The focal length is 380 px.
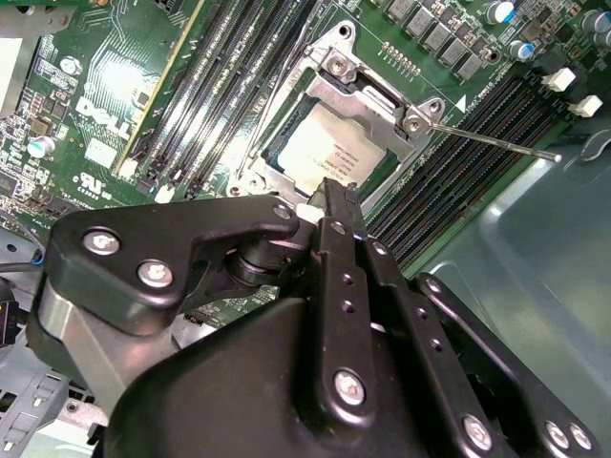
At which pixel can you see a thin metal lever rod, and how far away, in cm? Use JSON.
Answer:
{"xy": [496, 142], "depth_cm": 14.0}

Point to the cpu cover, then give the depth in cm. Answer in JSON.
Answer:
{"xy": [382, 99], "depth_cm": 17.0}

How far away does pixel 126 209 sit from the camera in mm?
81

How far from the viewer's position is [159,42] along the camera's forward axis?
0.543 feet

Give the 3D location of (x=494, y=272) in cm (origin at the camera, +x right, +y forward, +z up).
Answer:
(9.4, 18.6, -2.3)

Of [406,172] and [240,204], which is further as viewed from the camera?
[406,172]

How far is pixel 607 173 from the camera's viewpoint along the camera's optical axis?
165 mm

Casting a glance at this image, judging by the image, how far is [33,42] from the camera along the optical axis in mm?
161

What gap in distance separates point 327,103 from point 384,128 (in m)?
0.028

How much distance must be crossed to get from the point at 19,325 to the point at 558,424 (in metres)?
0.285

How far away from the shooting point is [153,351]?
6.7 centimetres

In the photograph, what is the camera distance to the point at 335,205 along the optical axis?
0.142 m

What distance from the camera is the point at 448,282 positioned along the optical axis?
20.9 centimetres

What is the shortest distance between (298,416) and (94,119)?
0.583 ft

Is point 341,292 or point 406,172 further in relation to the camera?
point 406,172

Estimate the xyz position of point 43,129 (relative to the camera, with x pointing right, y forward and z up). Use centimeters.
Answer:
(-12.5, 17.9, 4.7)

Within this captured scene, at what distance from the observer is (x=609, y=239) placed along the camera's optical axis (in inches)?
5.89

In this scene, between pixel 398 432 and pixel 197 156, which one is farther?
pixel 197 156

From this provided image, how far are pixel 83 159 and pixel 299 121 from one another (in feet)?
0.369
